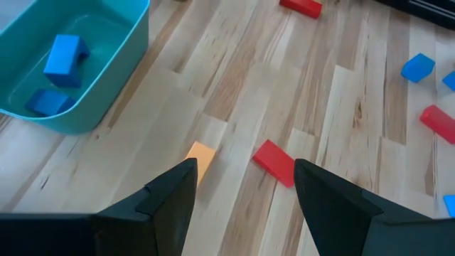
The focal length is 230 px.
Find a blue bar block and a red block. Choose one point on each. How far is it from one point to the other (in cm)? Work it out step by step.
Blue bar block: at (70, 49), depth ≈ 28.2 cm
Red block: at (271, 157), depth ≈ 29.0 cm
Gap across the image ≈ 28.3 cm
Depth gap = 29.0 - 28.2 = 0.8 cm
Distance = √(gap across the image² + depth gap²) = √(28.3² + 0.8²) = 28.3 cm
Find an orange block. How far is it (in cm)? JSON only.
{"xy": [201, 152], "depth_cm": 27.9}
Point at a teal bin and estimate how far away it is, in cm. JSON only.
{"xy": [109, 21], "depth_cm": 33.9}
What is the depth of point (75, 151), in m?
0.272
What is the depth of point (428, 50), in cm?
42.5
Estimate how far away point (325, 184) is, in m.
0.080
